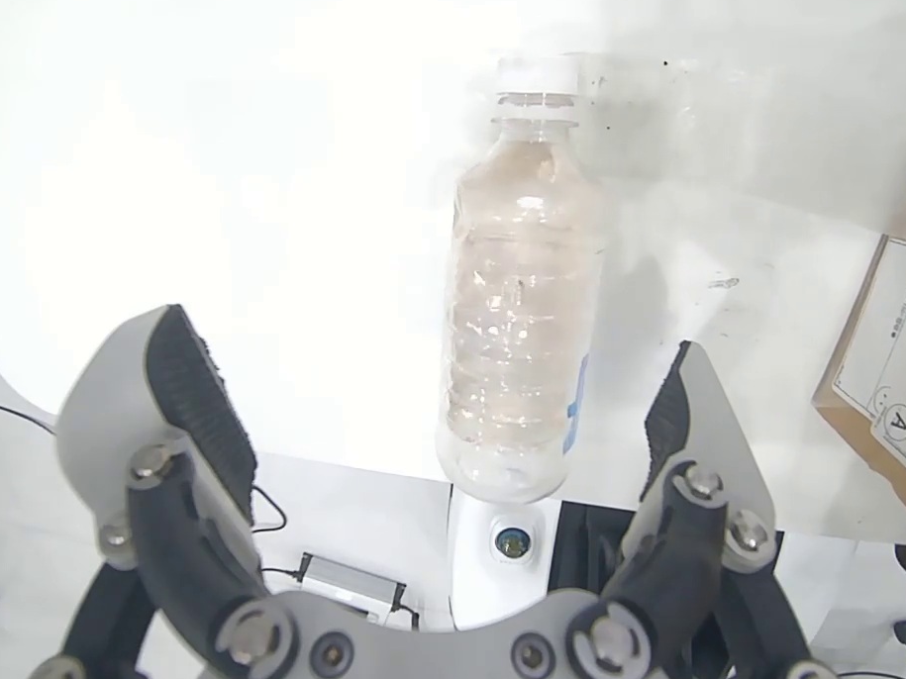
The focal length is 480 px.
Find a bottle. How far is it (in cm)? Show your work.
Position in the image: (526, 257)
Edges: (501, 502), (545, 58)
Size in the image = √((545 − 501)² + (502 − 58)²) = 446 px
True size ≈ 17.5 cm
Distance = focal length × true size ÷ size in the image = 480 × 17.5 ÷ 446 = 18.8 cm
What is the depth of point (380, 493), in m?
1.11
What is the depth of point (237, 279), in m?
0.25
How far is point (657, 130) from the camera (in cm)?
19.6
